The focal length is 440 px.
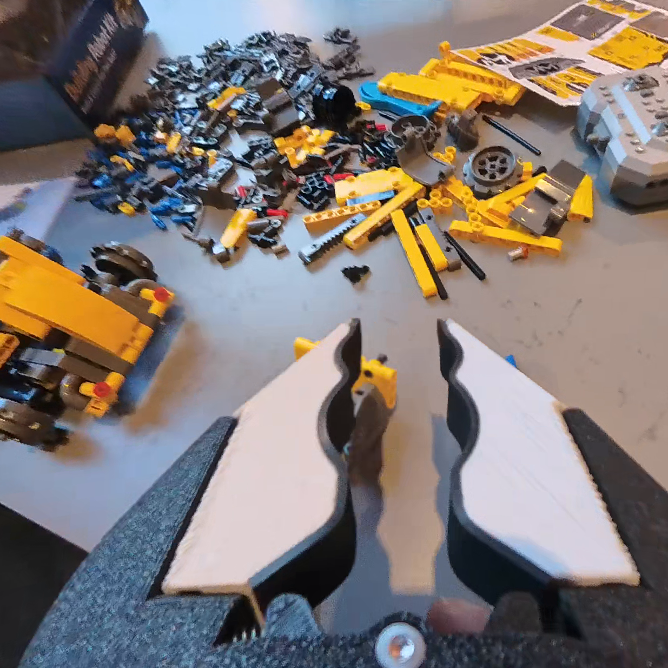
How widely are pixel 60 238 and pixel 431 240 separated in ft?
0.99

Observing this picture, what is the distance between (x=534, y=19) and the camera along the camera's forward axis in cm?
41.1

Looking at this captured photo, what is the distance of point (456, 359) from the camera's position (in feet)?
0.38

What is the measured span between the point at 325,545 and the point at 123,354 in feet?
0.75

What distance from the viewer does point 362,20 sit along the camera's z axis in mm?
493

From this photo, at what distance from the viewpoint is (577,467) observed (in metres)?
0.07

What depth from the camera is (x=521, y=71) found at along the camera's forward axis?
343 millimetres

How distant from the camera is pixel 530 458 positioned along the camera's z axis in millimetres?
77

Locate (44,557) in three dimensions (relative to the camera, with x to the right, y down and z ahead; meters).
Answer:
(-0.210, 0.172, 0.355)

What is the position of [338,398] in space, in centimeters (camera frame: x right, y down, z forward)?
(0.2, 1.6, 10.1)

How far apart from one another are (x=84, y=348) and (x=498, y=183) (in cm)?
26.6

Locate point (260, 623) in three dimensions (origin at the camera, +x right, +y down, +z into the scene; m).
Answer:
(-0.010, 0.043, 0.064)

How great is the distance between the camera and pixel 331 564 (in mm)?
70

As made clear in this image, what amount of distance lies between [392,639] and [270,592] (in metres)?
0.02

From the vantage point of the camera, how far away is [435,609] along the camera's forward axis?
16.6cm

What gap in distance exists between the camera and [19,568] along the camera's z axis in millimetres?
354
